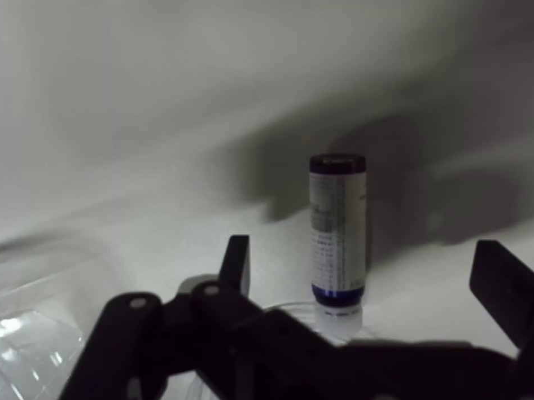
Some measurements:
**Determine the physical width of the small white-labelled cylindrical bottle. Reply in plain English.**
Just about 2.5 cm.

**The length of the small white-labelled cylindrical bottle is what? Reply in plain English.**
It comes to about 7.4 cm.

